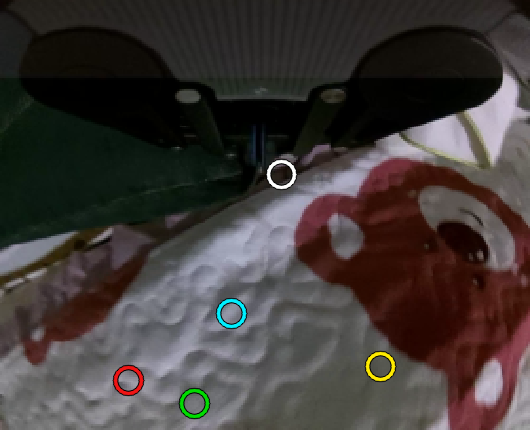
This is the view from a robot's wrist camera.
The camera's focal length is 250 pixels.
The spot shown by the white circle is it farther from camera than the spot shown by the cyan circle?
Yes
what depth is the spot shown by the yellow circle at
That's 11.5 centimeters.
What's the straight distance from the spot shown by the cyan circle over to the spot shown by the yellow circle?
They're about 9.5 centimeters apart.
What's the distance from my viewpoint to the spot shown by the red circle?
About 9.8 centimeters from the camera.
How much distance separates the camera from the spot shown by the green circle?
About 9.7 centimeters.
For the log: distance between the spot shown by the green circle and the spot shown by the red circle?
Looks like 3.8 centimeters.
